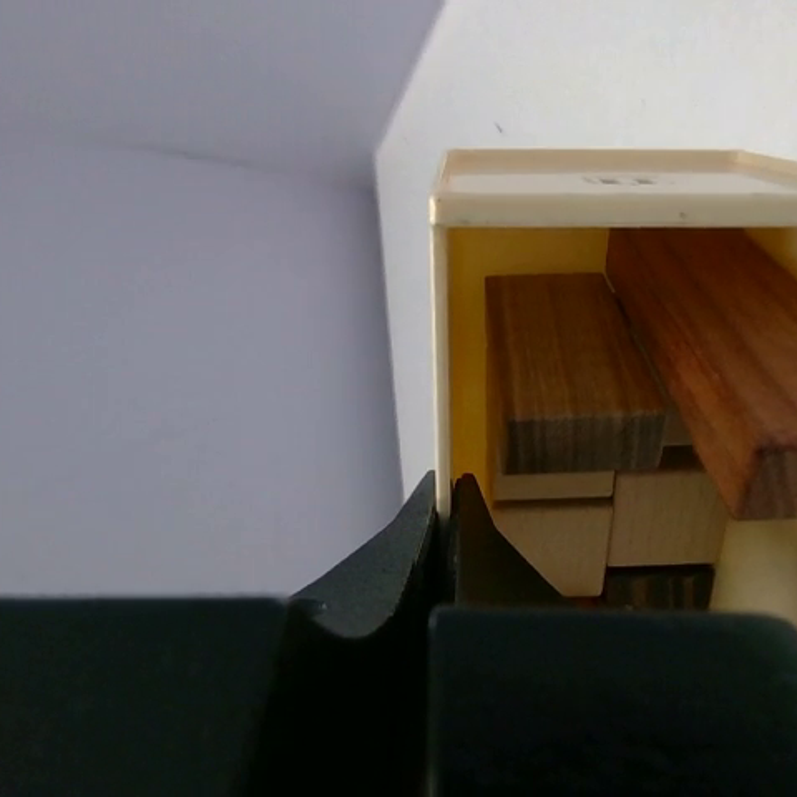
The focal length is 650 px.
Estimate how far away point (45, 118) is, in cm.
56.8
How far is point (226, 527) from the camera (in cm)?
57.0
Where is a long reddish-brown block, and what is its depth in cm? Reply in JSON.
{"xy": [762, 374], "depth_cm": 10.4}
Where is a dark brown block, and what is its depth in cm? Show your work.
Position in the image: (568, 369)
Opposite edges: (491, 377), (648, 369)
Apparent size = sqrt((648 - 491)^2 + (377 - 369)^2) = 157 px
Physical size ≈ 3.1 cm
Distance = focal length * physical size / apparent size = 650 * 3.1 / 157 = 12.8 cm
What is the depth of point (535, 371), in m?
0.130
